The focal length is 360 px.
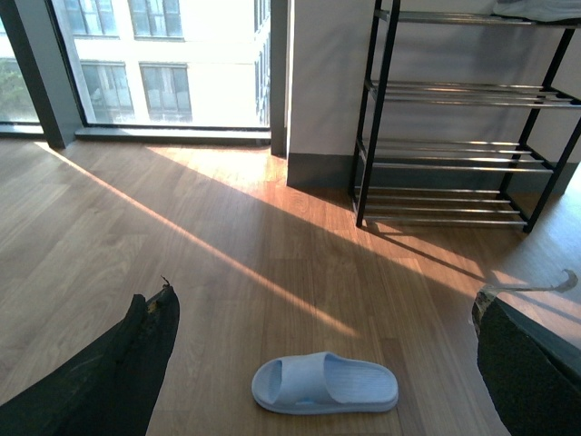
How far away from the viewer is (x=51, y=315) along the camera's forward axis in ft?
2.391

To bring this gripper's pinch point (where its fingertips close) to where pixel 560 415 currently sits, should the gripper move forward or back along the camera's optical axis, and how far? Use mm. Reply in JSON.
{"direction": "back", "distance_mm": 31}

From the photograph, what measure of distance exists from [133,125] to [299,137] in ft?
3.043

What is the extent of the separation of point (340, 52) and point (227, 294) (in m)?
0.728

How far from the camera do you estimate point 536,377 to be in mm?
75

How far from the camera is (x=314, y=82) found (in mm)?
1066

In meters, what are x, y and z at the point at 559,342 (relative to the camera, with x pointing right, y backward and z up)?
(0.058, -0.077, -0.026)

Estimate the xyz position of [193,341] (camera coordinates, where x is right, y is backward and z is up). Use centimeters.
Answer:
(-18.3, -68.5, -22.4)

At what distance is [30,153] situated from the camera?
1.427 metres

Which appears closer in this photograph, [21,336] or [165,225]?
[21,336]

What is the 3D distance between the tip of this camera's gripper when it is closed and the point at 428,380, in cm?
62.4

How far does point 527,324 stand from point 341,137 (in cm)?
112.2

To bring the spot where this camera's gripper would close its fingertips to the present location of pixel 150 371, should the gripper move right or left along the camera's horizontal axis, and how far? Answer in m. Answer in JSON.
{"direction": "left", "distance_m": 0.041}

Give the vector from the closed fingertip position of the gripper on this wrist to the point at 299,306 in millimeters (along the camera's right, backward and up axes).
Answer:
(10, -656, -153)

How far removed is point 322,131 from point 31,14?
3.831 ft

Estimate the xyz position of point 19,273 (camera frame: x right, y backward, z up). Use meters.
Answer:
(-0.628, -0.833, -0.118)

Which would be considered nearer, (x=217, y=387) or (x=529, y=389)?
(x=529, y=389)

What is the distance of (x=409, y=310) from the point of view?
0.751 m

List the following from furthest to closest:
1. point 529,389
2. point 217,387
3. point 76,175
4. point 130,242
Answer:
1. point 76,175
2. point 130,242
3. point 217,387
4. point 529,389

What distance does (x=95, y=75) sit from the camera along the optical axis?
5.358ft

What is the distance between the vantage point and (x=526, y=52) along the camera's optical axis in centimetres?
98.3

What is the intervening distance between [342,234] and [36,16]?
4.606 ft

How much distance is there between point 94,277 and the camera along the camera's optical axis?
0.822m

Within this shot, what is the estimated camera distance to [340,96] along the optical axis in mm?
1087

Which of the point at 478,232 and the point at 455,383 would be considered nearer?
the point at 455,383

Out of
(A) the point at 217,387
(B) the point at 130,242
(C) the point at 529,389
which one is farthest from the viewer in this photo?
(B) the point at 130,242

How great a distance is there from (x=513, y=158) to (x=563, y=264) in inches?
17.47
